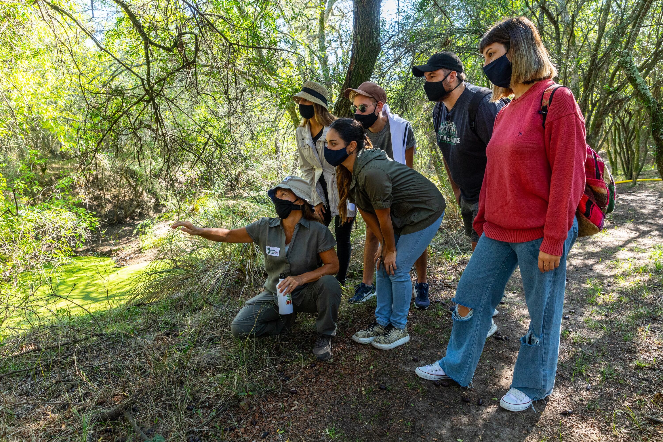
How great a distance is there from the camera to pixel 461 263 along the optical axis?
15.1 feet

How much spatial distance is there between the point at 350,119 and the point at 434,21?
482cm

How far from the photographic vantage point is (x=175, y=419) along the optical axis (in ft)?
7.07

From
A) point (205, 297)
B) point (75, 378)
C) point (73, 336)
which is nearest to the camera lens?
point (75, 378)

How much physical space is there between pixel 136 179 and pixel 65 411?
816cm

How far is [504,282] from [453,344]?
0.50 meters

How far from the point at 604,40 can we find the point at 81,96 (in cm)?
936

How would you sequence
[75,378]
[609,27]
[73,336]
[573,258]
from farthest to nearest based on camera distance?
[609,27] > [573,258] > [73,336] > [75,378]

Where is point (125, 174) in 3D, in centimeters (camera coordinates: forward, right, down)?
(412, -222, -50)

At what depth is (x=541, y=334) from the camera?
201 centimetres

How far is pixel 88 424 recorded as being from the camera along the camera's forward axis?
211 cm

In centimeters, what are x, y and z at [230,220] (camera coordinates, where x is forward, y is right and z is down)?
(527, -139, 0)

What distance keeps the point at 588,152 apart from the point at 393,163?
3.94ft

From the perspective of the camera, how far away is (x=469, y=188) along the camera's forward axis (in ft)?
9.34

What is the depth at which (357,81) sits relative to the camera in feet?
15.4

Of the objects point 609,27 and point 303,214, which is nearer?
point 303,214

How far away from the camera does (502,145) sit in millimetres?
1894

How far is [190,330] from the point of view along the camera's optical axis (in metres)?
3.05

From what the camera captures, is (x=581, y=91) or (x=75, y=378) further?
(x=581, y=91)

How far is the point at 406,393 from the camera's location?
7.84 feet

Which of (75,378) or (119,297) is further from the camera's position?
(119,297)

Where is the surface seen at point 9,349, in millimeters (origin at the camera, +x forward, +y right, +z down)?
(2912, -2454, 976)

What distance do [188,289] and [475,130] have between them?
3189mm
